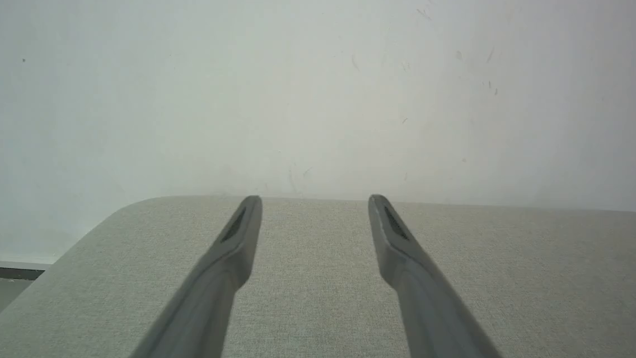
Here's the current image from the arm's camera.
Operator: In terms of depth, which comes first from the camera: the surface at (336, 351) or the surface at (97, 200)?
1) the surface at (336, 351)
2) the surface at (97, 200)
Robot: 1) the surface at (336, 351)
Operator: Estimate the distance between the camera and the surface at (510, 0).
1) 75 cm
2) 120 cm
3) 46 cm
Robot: 3) 46 cm
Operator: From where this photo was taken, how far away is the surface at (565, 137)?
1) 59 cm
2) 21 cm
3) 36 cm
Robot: 1) 59 cm
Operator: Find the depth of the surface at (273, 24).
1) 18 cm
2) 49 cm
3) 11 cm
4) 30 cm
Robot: 2) 49 cm
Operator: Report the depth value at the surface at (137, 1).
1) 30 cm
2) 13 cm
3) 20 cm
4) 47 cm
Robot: 4) 47 cm
